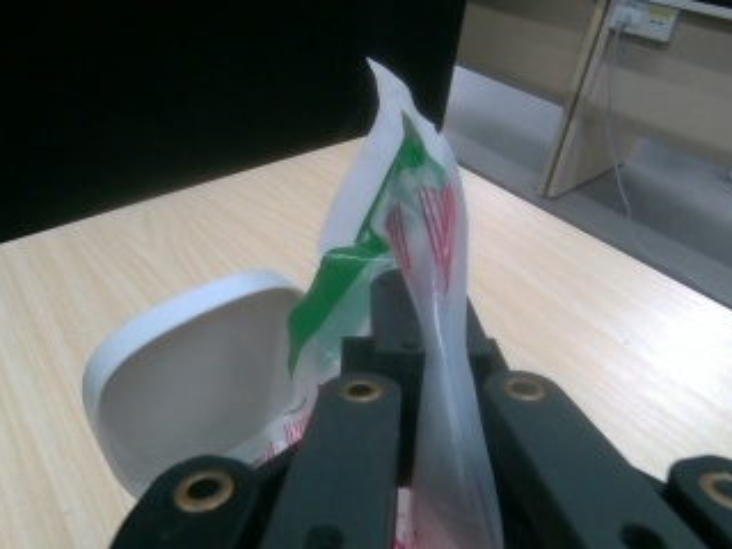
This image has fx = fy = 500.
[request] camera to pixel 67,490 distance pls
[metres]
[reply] Approximately 0.271 m.
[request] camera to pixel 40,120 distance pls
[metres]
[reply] Approximately 0.572 m.
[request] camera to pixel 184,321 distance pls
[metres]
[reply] Approximately 0.132 m.
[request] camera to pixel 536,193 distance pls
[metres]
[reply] Approximately 1.899 m.
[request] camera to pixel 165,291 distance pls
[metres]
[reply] Approximately 0.399 m.
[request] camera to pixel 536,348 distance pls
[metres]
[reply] Approximately 0.379 m.
